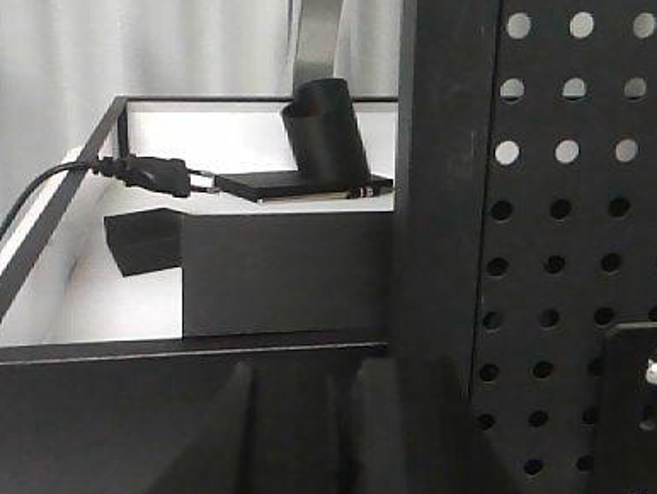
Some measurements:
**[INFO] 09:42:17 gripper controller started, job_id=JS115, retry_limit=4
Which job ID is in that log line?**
The job ID is JS115.

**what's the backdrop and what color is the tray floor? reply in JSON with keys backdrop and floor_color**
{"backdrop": "pale curtain", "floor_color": "white"}

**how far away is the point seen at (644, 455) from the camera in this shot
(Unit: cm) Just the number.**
24.9

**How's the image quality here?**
A bit soft, foreground blurry

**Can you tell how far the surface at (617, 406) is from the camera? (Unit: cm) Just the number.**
24.2

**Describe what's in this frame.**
A white-floored tray with a black frame holds a black cylindrical holder on a flat base, a black cable with a plug and some dark boxy shapes, with a black perforated panel on the right.

